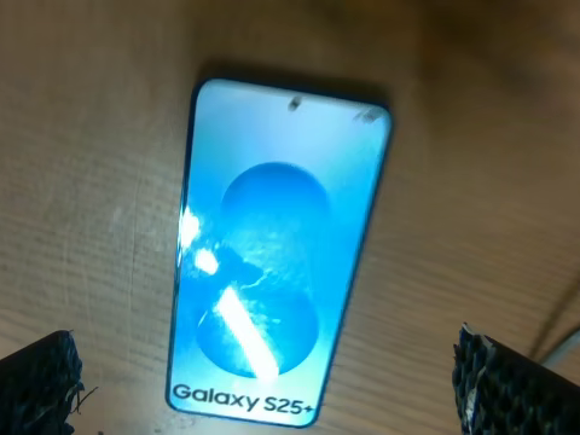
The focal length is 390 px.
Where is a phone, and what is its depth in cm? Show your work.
Pixel: (288, 145)
Endpoints: (177, 241), (355, 268)
Apparent size = sqrt((355 - 177)^2 + (268 - 241)^2) = 180 px
Real size: about 7.3 cm
Depth = focal length * real size / apparent size = 390 * 7.3 / 180 = 15.8 cm
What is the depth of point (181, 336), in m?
0.172
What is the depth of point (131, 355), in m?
0.187
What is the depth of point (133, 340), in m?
0.184
